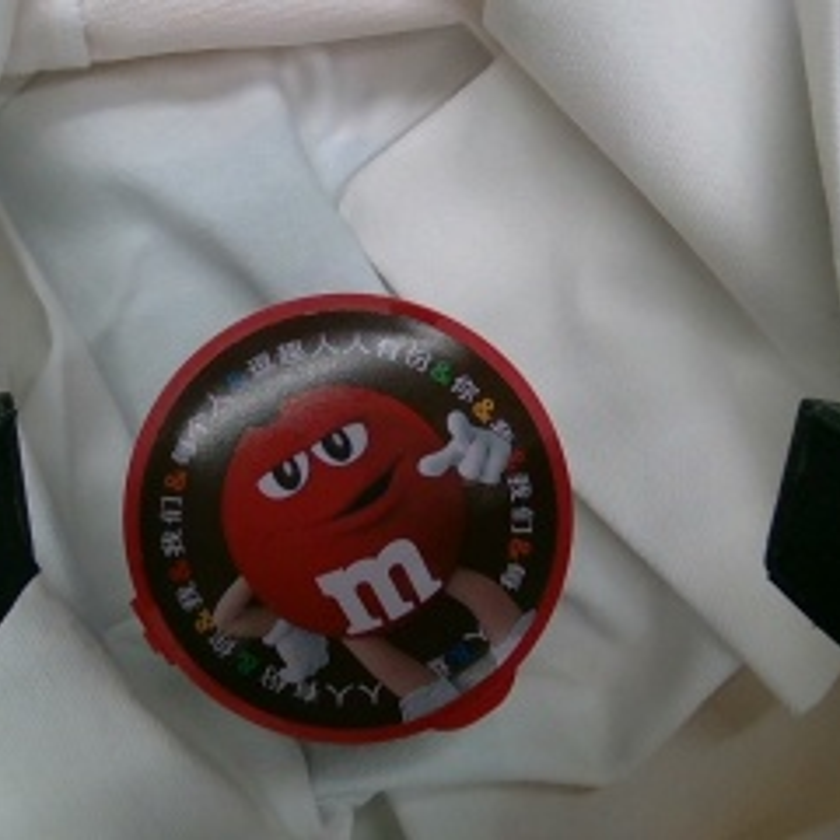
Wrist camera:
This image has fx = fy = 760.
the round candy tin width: 2.4 inches
